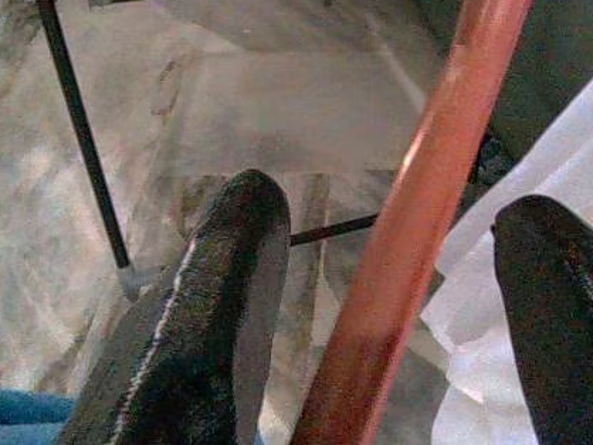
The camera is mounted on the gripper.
| the spot at pixel (273, 125) camera depth | 1001 mm |
| the spot at pixel (223, 41) distance from viewpoint | 1096 mm |
| lens-to-spot at pixel (358, 21) distance | 1161 mm |
| estimated depth of the spot at pixel (210, 269) | 73 mm |
| the spot at pixel (128, 325) camera range | 68 mm |
| the spot at pixel (273, 125) distance from the spot at pixel (358, 21) | 336 mm |
| depth at the spot at pixel (348, 330) | 82 mm |
| real distance the spot at pixel (348, 330) to the spot at pixel (223, 41) | 1085 mm |
